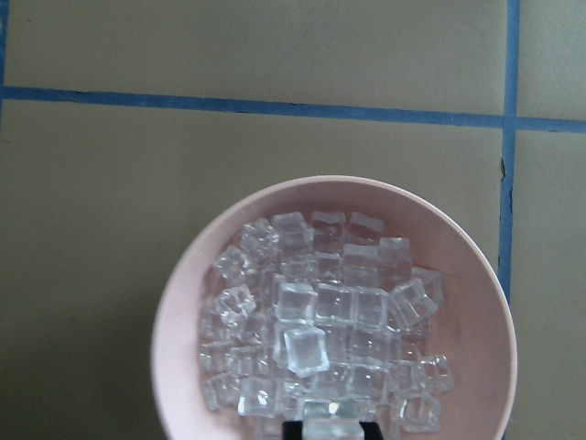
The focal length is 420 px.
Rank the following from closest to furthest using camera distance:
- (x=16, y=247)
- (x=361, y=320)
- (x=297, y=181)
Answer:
(x=297, y=181)
(x=361, y=320)
(x=16, y=247)

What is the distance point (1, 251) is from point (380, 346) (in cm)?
29.4

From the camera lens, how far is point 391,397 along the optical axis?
285 mm

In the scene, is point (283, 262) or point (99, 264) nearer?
point (283, 262)

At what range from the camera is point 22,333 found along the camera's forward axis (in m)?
0.326

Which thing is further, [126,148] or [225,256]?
[126,148]

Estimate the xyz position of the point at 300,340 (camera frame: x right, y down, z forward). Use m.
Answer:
(0.004, 0.079, 0.274)

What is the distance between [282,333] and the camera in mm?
277

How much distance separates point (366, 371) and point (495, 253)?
0.483 ft

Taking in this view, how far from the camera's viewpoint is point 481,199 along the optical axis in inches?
13.30

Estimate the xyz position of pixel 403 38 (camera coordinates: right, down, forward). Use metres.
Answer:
(0.088, -0.145, 0.339)

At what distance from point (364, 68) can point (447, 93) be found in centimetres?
6.9

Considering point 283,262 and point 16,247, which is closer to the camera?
point 283,262

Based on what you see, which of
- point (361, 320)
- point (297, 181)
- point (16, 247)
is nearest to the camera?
point (297, 181)

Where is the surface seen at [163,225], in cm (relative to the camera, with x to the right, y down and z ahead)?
(-10.2, 0.6, 33.1)

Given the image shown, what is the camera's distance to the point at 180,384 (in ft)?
0.847

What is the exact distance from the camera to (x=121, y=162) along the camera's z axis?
331 millimetres

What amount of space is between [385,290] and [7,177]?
0.298 m

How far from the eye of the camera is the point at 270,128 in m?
0.335

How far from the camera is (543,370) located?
33.6cm

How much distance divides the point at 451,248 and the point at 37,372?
1.039 ft

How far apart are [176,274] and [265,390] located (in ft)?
0.342

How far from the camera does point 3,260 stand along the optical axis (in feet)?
1.073
